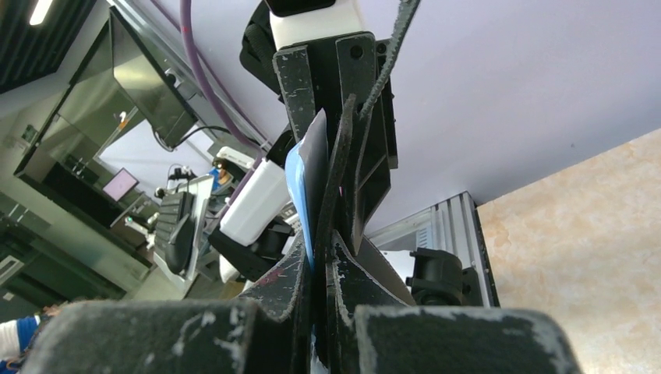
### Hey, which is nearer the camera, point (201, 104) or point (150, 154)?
Point (201, 104)

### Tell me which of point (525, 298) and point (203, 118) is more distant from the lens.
Point (203, 118)

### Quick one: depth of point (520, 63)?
Approximately 57 centimeters

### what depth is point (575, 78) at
Approximately 56 centimeters

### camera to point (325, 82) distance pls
Approximately 21 centimeters

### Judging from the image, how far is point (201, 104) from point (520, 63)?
Approximately 62 centimeters

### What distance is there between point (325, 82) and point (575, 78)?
Approximately 56 centimeters

